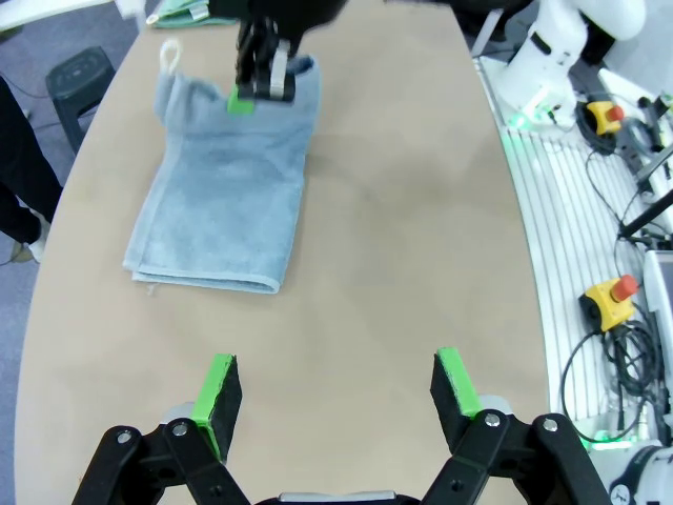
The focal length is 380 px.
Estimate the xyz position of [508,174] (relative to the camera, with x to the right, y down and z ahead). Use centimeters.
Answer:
(24.4, -12.1, 49.1)

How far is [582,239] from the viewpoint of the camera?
0.65 meters

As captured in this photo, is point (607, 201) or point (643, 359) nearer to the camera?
point (643, 359)

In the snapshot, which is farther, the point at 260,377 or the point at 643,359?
the point at 643,359

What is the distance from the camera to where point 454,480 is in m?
0.08

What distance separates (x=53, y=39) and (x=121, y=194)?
2.57 m

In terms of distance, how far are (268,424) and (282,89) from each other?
0.29 meters

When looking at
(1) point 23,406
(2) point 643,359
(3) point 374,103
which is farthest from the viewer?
(2) point 643,359

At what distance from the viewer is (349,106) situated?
1.640ft

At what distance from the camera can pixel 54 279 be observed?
355 mm

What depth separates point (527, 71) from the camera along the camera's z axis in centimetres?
66.7

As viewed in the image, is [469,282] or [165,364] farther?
[469,282]

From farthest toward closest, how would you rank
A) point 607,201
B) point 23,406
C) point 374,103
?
point 607,201 → point 374,103 → point 23,406

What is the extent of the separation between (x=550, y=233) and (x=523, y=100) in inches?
12.13

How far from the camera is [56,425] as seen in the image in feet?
0.97

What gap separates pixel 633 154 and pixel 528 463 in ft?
3.41

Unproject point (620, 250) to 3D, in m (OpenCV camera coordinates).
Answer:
(0.612, -0.020, 0.655)

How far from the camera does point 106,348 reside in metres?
0.34

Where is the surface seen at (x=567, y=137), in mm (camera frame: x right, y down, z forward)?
(548, -290, 753)

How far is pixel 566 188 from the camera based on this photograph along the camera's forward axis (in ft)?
2.27

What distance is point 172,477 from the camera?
8.9 centimetres

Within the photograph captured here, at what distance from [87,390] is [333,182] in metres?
0.36

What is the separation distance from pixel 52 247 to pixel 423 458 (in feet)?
1.56
